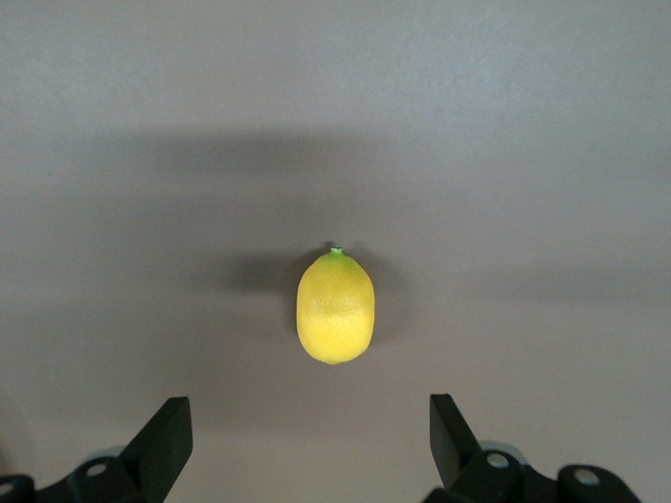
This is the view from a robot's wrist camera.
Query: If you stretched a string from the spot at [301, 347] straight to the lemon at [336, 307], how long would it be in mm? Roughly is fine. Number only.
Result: 96
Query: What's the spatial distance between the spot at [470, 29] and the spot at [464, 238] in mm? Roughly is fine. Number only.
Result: 149
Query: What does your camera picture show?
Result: It shows a yellow lemon on a plain grey surface, with two black gripper fingers at the lower edge.
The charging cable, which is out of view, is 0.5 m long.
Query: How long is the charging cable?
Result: 0.5 m long.
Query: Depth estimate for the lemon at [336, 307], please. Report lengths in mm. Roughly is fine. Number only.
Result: 290
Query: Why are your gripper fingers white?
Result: They aren't white; my gripper fingers are black.
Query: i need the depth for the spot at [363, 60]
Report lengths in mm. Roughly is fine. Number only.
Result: 284
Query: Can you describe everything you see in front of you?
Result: A single yellow lemon with a green tip sits near the middle of a plain, light grey surface. Soft shadows spread across the surface around it. Two black gripper fingers with round metal fasteners reach in from the bottom corners.
